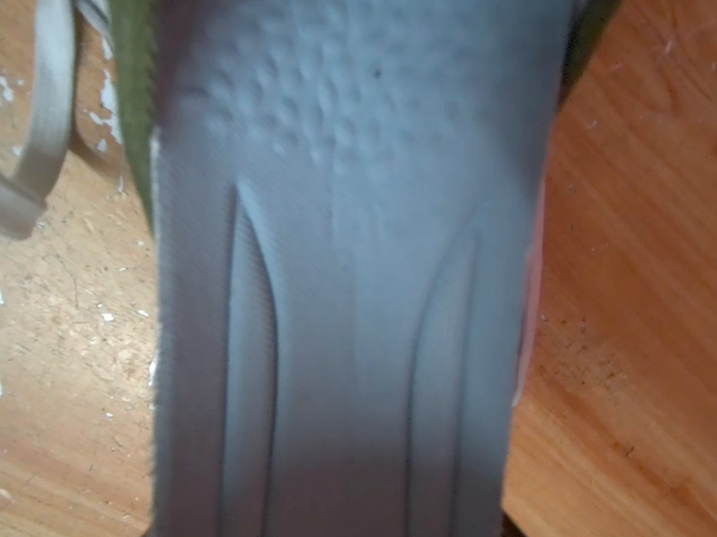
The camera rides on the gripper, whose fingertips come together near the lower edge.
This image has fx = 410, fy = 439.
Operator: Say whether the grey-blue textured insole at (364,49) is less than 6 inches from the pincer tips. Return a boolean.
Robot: true
